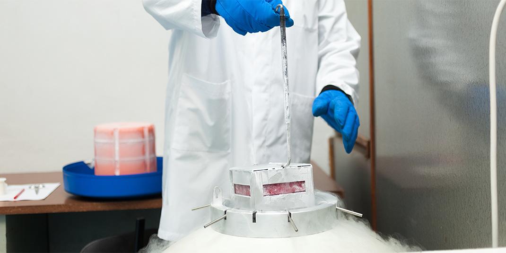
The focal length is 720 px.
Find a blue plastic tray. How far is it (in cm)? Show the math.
Position in the image: (110, 183)
Endpoints: (63, 180), (160, 185)
Apparent size = √((160 − 63)² + (185 − 180)²) = 97 px
Real size ≈ 32.8 cm
Depth = focal length × real size ÷ apparent size = 720 × 32.8 ÷ 97 = 243.5 cm
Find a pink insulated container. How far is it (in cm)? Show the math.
Position in the image: (124, 149)
Endpoints: (94, 151), (154, 145)
Apparent size = √((154 − 94)² + (151 − 145)²) = 60 px
Real size ≈ 20.9 cm
Depth = focal length × real size ÷ apparent size = 720 × 20.9 ÷ 60 = 250.8 cm
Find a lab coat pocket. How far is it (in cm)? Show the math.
Position in the image: (203, 116)
Endpoints: (201, 151), (204, 81)
Apparent size = √((204 − 201)² + (151 − 81)²) = 70 px
Real size ≈ 21.2 cm
Depth = focal length × real size ÷ apparent size = 720 × 21.2 ÷ 70 = 218.1 cm
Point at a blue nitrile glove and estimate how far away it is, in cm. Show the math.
Position in the image: (338, 115)
Endpoints: (323, 91), (354, 145)
Apparent size = √((354 − 323)² + (145 − 91)²) = 62 px
Real size ≈ 17.2 cm
Depth = focal length × real size ÷ apparent size = 720 × 17.2 ÷ 62 = 199.7 cm
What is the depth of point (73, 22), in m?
3.40
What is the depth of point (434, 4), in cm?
198.1
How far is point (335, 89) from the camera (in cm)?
208.8
